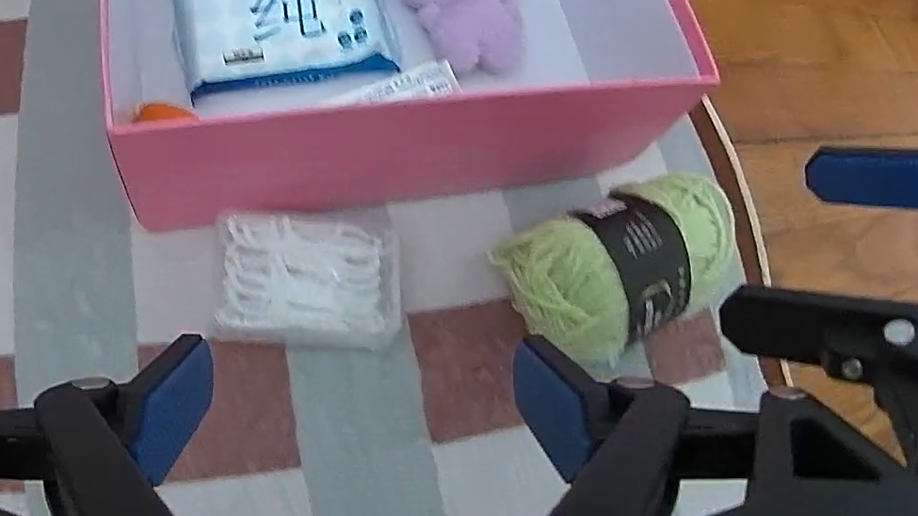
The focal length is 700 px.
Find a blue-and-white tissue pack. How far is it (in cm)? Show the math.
Position in the image: (282, 33)
Opposite edges: (178, 38), (381, 12)
Size in pixels = √((381 - 178)² + (38 - 12)²) = 205 px
Real size ≈ 11.6 cm
Distance from the camera = focal length · real size / size in pixels = 700 · 11.6 / 205 = 39.6 cm
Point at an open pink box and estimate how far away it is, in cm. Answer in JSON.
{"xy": [405, 160], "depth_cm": 32.5}
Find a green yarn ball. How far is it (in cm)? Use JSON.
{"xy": [617, 263], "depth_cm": 30.3}
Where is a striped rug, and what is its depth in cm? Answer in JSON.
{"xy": [9, 263], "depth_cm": 32.8}
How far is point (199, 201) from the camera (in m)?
0.321
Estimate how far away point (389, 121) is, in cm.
28.5
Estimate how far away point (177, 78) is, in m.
0.382
